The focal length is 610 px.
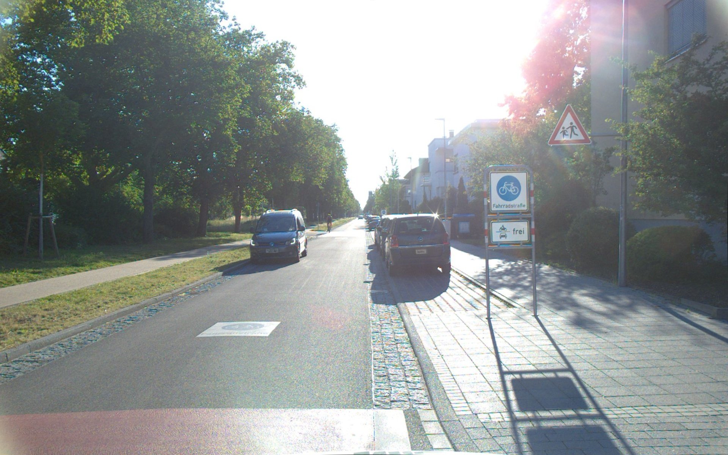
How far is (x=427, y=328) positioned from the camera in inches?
348

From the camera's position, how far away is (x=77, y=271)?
1682cm

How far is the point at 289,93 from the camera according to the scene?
43.7 metres

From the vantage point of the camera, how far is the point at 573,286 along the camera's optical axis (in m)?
12.2

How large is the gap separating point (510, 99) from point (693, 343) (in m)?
30.7

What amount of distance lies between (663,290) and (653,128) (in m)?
2.71

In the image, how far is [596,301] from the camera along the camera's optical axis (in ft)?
33.5

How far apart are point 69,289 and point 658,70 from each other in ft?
40.4

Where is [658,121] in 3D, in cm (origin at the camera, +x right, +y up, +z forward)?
(470, 159, 1000)

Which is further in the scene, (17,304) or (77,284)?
(77,284)

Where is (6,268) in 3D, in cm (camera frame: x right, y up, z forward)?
(-954, -112, 1605)

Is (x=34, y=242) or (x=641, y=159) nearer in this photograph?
(x=641, y=159)

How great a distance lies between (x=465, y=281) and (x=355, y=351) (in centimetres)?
783

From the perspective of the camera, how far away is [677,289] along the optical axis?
35.2 ft

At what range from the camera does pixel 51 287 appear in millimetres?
13350

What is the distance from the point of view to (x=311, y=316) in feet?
33.1

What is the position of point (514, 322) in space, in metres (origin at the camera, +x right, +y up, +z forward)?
(2.14, -1.39, 9.07)

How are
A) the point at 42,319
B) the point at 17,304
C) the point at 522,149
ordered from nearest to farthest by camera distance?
the point at 42,319, the point at 17,304, the point at 522,149

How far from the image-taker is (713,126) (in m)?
9.68

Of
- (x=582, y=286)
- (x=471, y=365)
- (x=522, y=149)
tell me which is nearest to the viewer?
(x=471, y=365)

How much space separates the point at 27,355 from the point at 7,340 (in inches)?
45.2

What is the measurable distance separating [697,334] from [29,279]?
14.4m

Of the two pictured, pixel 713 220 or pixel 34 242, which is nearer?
pixel 713 220
